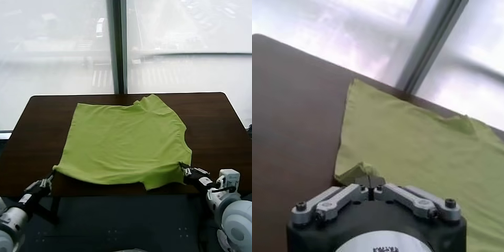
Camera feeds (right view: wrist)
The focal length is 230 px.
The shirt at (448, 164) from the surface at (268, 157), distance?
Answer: 34.1cm.
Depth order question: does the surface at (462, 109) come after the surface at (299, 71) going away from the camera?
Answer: Yep.
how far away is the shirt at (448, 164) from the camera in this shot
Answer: 47.0cm.
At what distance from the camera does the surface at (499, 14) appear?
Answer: 77.1cm.
